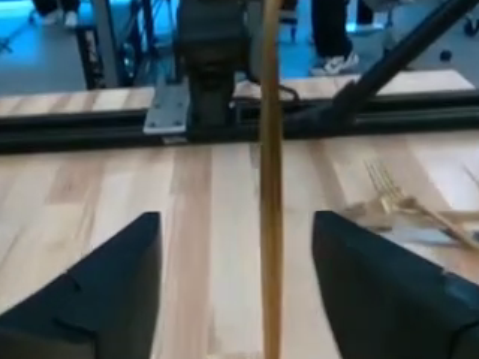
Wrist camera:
Suppose the gripper grabbed at its current spot and missed the gold fork at (395, 199); from the camera's view, was the gold fork at (395, 199) to the right or left of the miss? Format: JSON
Answer: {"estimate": "right"}
If the gripper needs to retreat from the gold fork at (395, 199), does it go right or left from the camera's viewpoint? Format: JSON
Answer: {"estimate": "left"}
